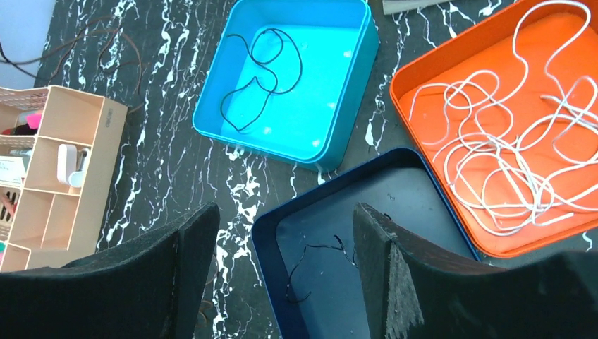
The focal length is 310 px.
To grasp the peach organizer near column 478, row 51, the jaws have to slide right.
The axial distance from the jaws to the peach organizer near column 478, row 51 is 205 millimeters.
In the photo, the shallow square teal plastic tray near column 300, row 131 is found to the right of the gripper.
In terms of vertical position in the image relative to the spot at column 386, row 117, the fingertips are further down.
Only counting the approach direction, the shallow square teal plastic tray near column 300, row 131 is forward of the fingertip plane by 199 millimeters.
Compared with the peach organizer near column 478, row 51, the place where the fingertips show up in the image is lower.
